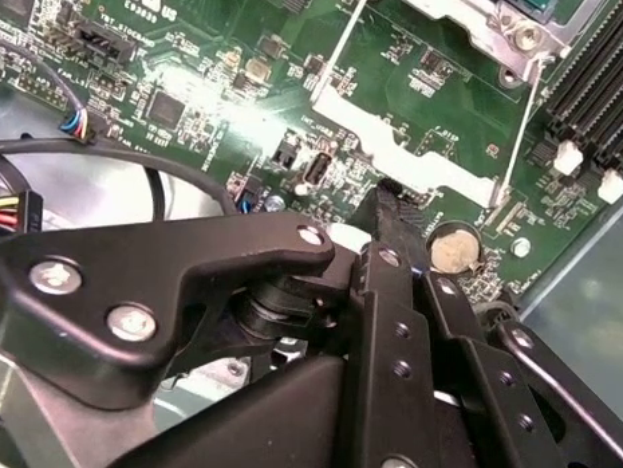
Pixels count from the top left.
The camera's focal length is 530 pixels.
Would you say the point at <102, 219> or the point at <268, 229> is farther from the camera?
The point at <102, 219>
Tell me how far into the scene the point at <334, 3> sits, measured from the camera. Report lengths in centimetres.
17.7 centimeters
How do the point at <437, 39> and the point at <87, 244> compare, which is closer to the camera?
The point at <87, 244>
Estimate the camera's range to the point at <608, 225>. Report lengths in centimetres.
19.6 centimeters
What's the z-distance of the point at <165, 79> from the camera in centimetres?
19.5 centimeters
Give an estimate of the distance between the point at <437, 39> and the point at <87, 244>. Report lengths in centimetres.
14.2 centimeters
